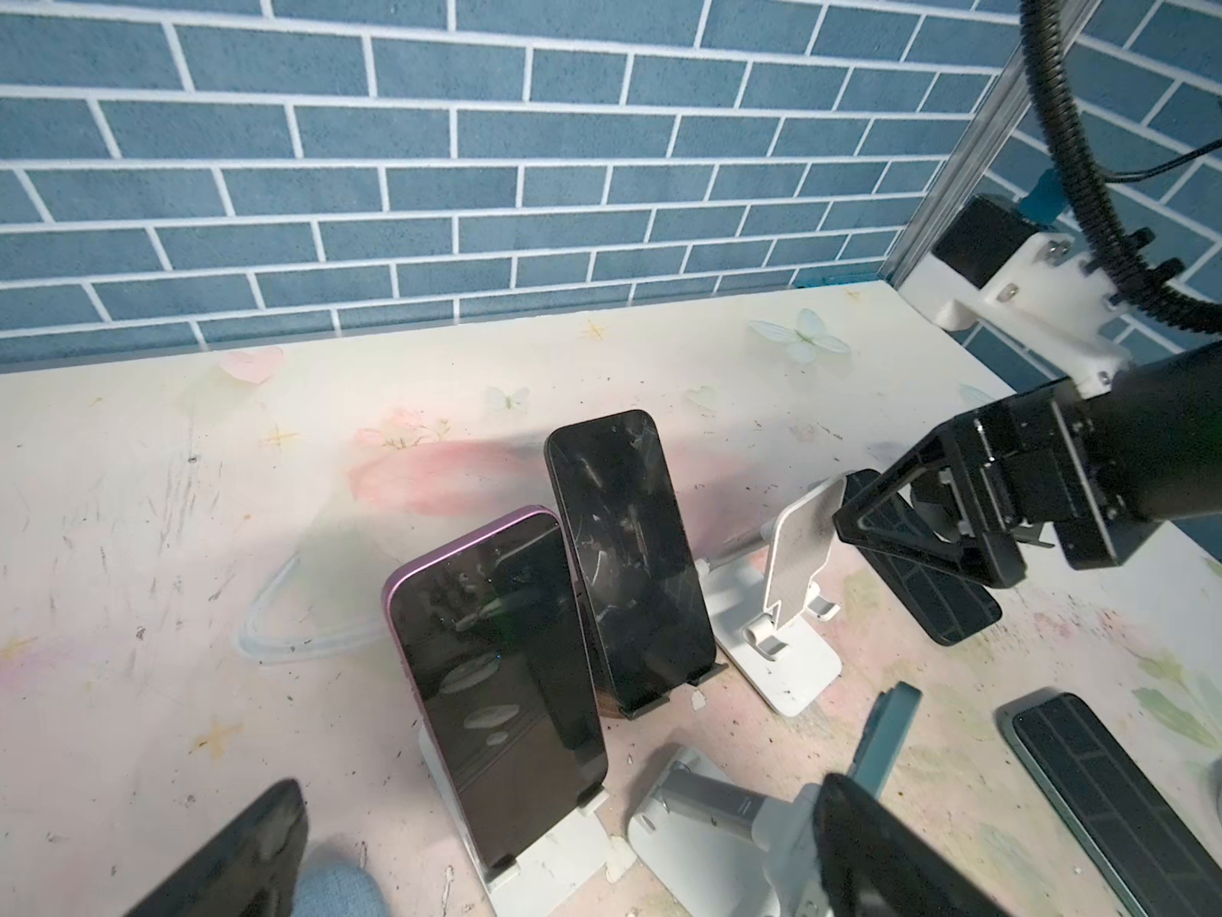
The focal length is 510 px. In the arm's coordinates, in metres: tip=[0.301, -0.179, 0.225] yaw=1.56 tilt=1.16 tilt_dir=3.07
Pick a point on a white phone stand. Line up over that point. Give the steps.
White phone stand: pixel (567, 857)
Where the gripper would land: (488, 902)
Error right in the image ≈ 0.041 m
Error up in the image ≈ 0.017 m
Image right, in the arm's axes = (cos(yaw), sin(yaw)) = (cos(1.56), sin(1.56)) = (0.011, 1.000)
Image up, in the arm's axes = (-sin(yaw), cos(yaw)) = (-1.000, 0.011)
Move = error right × image right + error up × image up = 0.041 × (0.011, 1.000) + 0.017 × (-1.000, 0.011) = (-0.017, 0.041) m
New position = tip + move = (0.301, -0.179) + (-0.017, 0.041) = (0.284, -0.138) m
Length of the move = √((-0.017)² + 0.041²) = 0.044 m
Lined up to begin with (within 0.02 m)? 0.044 ≥ 0.02, so no
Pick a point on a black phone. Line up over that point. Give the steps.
Black phone: pixel (648, 628)
Where the gripper would land: (488, 902)
Error right in the image ≈ 0.077 m
Error up in the image ≈ 0.110 m
Image right, in the arm's axes = (cos(yaw), sin(yaw)) = (cos(1.56), sin(1.56)) = (0.011, 1.000)
Image up, in the arm's axes = (-sin(yaw), cos(yaw)) = (-1.000, 0.011)
Move = error right × image right + error up × image up = 0.077 × (0.011, 1.000) + 0.110 × (-1.000, 0.011) = (-0.109, 0.078) m
New position = tip + move = (0.301, -0.179) + (-0.109, 0.078) = (0.192, -0.101) m
Length of the move = √((-0.109)² + 0.078²) = 0.134 m
Lined up to begin with (within 0.02 m)? 0.134 ≥ 0.02, so no
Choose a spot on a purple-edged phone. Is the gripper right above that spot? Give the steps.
Purple-edged phone: pixel (480, 603)
Where the gripper would land: (488, 902)
Error right in the image ≈ -0.016 m
Error up in the image ≈ 0.073 m
Image right, in the arm's axes = (cos(yaw), sin(yaw)) = (cos(1.56), sin(1.56)) = (0.011, 1.000)
Image up, in the arm's axes = (-sin(yaw), cos(yaw)) = (-1.000, 0.011)
Move = error right × image right + error up × image up = -0.016 × (0.011, 1.000) + 0.073 × (-1.000, 0.011) = (-0.073, -0.015) m
New position = tip + move = (0.301, -0.179) + (-0.073, -0.015) = (0.228, -0.194) m
Length of the move = √((-0.073)² + (-0.015)²) = 0.075 m
Lined up (within 0.02 m)? 0.075 ≥ 0.02, so no
